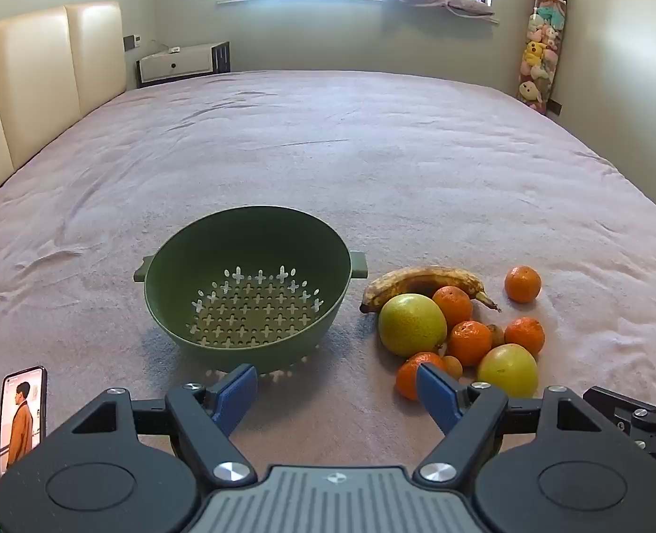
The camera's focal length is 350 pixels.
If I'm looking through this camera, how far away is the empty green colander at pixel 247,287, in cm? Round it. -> The camera sees the empty green colander at pixel 247,287 at a depth of 41 centimeters.
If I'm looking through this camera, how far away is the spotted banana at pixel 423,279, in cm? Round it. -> The camera sees the spotted banana at pixel 423,279 at a depth of 39 centimeters.
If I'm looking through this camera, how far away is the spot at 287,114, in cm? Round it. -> The camera sees the spot at 287,114 at a depth of 92 centimeters.
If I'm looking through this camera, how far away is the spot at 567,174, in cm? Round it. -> The camera sees the spot at 567,174 at a depth of 73 centimeters.
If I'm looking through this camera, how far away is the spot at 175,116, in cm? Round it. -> The camera sees the spot at 175,116 at a depth of 97 centimeters.
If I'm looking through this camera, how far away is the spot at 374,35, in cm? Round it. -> The camera sees the spot at 374,35 at a depth of 196 centimeters.
